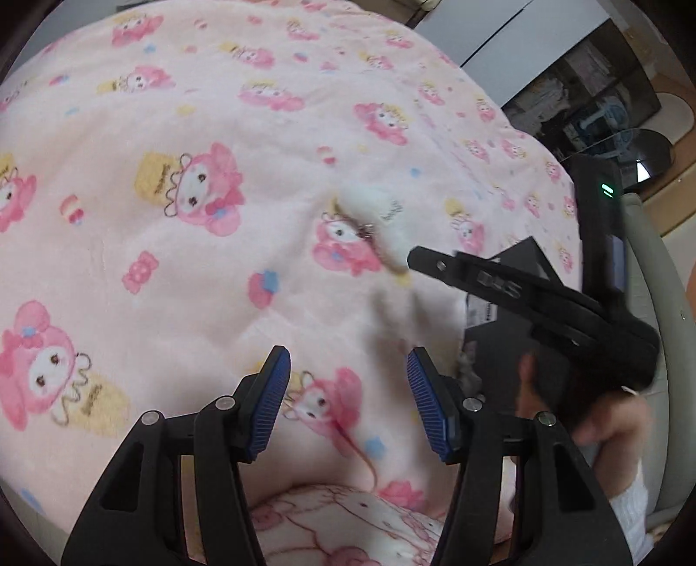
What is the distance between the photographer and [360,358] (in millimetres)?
199

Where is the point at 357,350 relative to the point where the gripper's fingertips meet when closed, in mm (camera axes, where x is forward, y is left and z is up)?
(70, -8, -15)

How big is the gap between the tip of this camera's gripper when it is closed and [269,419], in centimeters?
5.8

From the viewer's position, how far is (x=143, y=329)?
130 millimetres

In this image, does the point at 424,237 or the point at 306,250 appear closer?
the point at 306,250

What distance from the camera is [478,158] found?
0.55 meters

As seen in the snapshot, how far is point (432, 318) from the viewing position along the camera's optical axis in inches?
10.17

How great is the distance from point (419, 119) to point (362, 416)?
0.44 metres

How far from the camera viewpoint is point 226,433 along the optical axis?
0.199ft

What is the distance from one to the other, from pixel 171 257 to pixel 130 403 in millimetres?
101

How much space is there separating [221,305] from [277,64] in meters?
0.37

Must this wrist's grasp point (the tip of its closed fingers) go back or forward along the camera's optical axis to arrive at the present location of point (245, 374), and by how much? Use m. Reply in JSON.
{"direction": "forward", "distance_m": 0.027}

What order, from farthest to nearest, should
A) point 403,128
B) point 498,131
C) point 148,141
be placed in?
point 498,131
point 403,128
point 148,141

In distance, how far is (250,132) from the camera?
0.682 feet

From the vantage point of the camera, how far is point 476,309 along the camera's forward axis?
29.3 centimetres

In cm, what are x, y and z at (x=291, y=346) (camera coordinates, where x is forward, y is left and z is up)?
(18.0, 3.8, -4.2)

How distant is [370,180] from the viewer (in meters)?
0.29

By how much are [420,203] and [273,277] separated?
0.21 m

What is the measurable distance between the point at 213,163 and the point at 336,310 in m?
0.16

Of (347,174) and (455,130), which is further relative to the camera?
(455,130)

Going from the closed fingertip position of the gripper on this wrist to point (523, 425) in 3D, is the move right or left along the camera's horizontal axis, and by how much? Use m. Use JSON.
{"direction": "right", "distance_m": 0.056}

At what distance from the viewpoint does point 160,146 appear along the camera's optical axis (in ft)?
0.51

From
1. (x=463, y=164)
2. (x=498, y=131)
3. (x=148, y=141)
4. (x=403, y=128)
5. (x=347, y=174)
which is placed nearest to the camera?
(x=148, y=141)

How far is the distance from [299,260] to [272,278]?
3.0cm

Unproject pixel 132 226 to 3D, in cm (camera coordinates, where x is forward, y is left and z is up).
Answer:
(14.2, 15.3, 4.2)

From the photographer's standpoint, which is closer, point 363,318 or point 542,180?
point 363,318

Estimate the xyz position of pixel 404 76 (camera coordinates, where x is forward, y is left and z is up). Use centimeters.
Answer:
(48.5, -13.6, 49.7)
